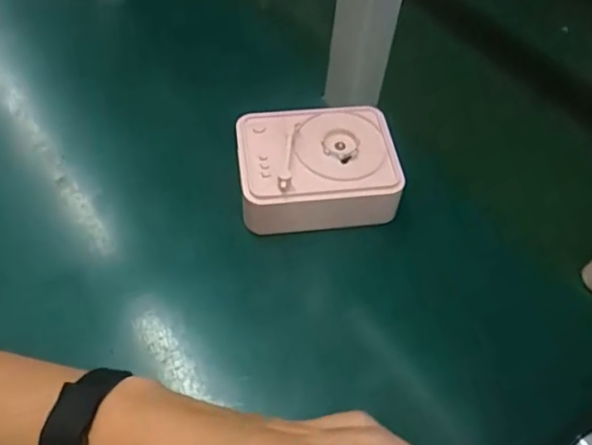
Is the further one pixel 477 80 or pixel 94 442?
pixel 477 80

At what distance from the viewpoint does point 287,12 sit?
1.322m

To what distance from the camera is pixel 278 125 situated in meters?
0.447

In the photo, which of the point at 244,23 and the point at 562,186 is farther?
the point at 244,23

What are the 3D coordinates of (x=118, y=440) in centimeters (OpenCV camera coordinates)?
(-9.7, 11.8, 29.5)

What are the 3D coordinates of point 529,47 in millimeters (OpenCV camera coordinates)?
(281, -210, 656)

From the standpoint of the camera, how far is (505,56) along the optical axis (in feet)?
2.192

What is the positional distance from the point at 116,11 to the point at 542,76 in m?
0.866

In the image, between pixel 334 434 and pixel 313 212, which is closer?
pixel 334 434

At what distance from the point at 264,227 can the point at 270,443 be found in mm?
183

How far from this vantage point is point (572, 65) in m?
0.644

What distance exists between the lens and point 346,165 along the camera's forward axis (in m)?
0.431

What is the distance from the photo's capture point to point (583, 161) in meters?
0.684

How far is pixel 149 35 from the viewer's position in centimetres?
123.0

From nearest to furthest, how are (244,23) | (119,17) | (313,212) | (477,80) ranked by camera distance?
(313,212)
(477,80)
(119,17)
(244,23)

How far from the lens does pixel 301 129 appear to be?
44.5 centimetres

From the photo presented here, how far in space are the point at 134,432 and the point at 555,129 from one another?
1.970ft

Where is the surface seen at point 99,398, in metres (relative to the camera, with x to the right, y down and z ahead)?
(-0.110, 0.098, 0.305)

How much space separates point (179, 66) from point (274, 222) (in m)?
1.026

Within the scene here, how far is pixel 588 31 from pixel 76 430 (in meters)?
0.660

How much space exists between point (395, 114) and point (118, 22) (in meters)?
0.736

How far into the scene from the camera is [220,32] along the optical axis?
1.300 metres

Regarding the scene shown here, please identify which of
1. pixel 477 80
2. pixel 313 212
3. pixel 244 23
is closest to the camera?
pixel 313 212
